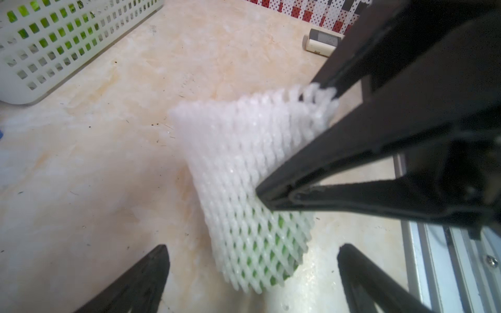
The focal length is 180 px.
you're the gripper. is the green custard apple at x=268, y=244 less than 2 centimetres from your fingertips? yes
